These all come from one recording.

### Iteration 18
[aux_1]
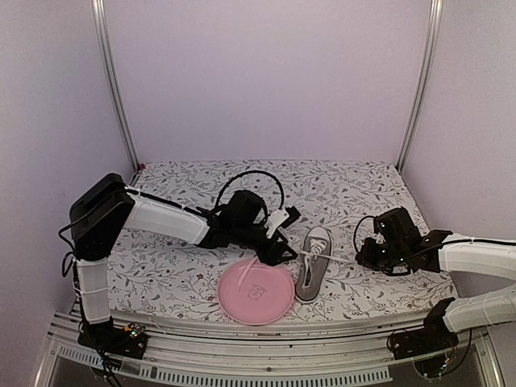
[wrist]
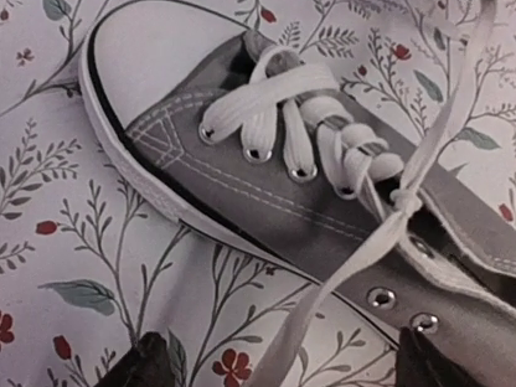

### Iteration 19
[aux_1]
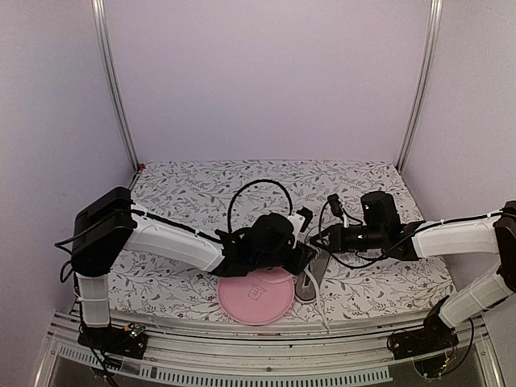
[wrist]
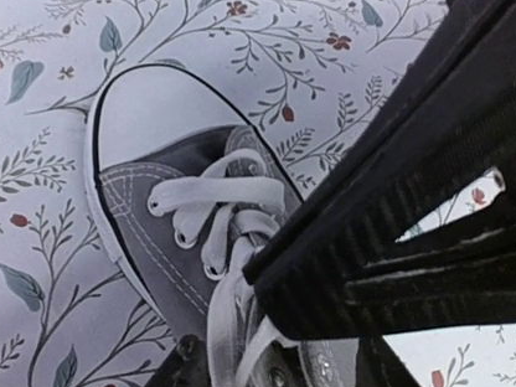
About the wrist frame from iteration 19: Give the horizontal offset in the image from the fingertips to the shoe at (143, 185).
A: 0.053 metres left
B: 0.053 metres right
A
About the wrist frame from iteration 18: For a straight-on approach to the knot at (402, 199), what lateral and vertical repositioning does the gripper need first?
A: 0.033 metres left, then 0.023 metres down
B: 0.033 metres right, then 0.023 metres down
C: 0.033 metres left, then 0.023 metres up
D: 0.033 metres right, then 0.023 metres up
D
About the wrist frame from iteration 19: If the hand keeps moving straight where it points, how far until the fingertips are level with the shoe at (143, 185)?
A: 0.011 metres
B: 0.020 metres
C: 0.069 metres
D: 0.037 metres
C
